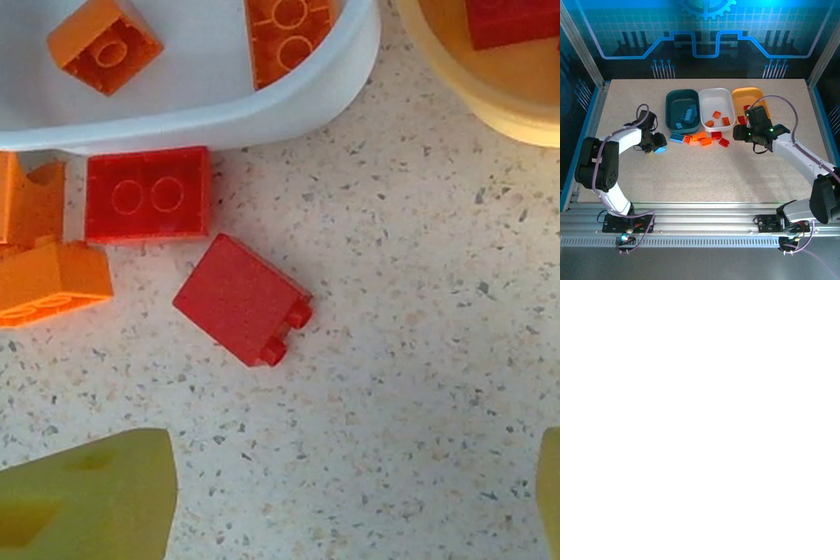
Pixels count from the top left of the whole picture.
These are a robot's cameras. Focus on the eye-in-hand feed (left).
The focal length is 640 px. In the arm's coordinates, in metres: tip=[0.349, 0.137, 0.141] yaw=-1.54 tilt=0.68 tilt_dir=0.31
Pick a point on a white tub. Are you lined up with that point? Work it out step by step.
White tub: at (4, 9)
Where the gripper would land if lowered straight down: (435, 396)
Gap right in the image ≈ -0.161 m
Gap up in the image ≈ 0.147 m
Image right, in the arm's axes = (cos(yaw), sin(yaw)) = (cos(-1.54), sin(-1.54)) = (0.031, -1.000)
Image up, in the arm's axes = (-sin(yaw), cos(yaw)) = (1.000, 0.031)
Move = gap right * image right + gap up * image up = -0.161 * (0.031, -1.000) + 0.147 * (1.000, 0.031) = (0.142, 0.166) m
New position = tip + move = (0.349, 0.137) + (0.142, 0.166) = (0.491, 0.303) m
Distance to move = sqrt(0.142^2 + 0.166^2) = 0.218 m
Lined up (within 0.02 m)? 0.218 >= 0.02, so no
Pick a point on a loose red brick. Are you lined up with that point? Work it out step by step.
Loose red brick: at (242, 299)
Where the gripper would land if lowered straight down: (435, 396)
Gap right in the image ≈ -0.065 m
Gap up in the image ≈ 0.033 m
Image right, in the arm's axes = (cos(yaw), sin(yaw)) = (cos(-1.54), sin(-1.54)) = (0.031, -1.000)
Image up, in the arm's axes = (-sin(yaw), cos(yaw)) = (1.000, 0.031)
Move = gap right * image right + gap up * image up = -0.065 * (0.031, -1.000) + 0.033 * (1.000, 0.031) = (0.031, 0.066) m
New position = tip + move = (0.349, 0.137) + (0.031, 0.066) = (0.380, 0.203) m
Distance to move = sqrt(0.031^2 + 0.066^2) = 0.073 m
Lined up (within 0.02 m)? 0.073 >= 0.02, so no
